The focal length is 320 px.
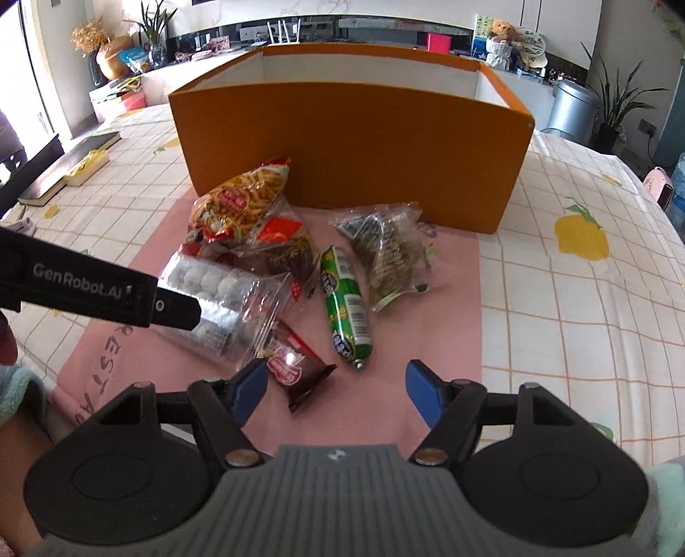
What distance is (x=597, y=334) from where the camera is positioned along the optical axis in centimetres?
19.2

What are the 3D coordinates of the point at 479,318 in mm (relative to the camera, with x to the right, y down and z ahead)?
(97, 21, 208)

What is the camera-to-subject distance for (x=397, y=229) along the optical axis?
0.673ft

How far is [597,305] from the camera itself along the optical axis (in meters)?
0.208

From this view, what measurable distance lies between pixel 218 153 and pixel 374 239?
0.160 m

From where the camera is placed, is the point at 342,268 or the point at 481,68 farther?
the point at 481,68

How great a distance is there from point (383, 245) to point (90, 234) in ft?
1.024

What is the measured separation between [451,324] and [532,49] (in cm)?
185.2

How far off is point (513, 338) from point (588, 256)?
5.90 inches

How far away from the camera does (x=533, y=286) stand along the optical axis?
0.223 meters

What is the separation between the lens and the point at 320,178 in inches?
9.97

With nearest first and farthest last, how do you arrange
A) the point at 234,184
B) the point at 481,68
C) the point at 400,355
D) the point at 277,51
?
the point at 400,355
the point at 234,184
the point at 481,68
the point at 277,51

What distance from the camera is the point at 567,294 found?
217 mm

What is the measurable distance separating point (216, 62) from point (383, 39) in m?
0.959

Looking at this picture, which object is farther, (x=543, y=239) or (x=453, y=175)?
(x=543, y=239)

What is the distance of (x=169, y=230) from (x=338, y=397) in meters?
0.216

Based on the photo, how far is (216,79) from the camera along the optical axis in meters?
0.265

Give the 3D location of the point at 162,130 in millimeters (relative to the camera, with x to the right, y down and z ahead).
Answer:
(-294, -263, 430)

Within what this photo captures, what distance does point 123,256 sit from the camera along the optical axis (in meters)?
0.249

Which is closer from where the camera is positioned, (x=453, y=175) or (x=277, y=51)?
(x=453, y=175)

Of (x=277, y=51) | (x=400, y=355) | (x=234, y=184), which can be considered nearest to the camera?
(x=400, y=355)

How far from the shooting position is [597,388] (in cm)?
16.6

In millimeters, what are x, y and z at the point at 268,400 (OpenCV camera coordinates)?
(-41, 64, 173)
